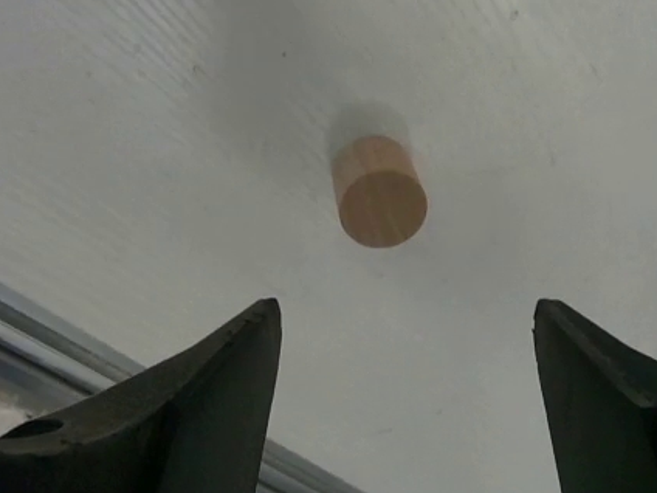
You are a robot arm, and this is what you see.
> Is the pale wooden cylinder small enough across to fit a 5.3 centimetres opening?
yes
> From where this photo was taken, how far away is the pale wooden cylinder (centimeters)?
approximately 19.1 centimetres
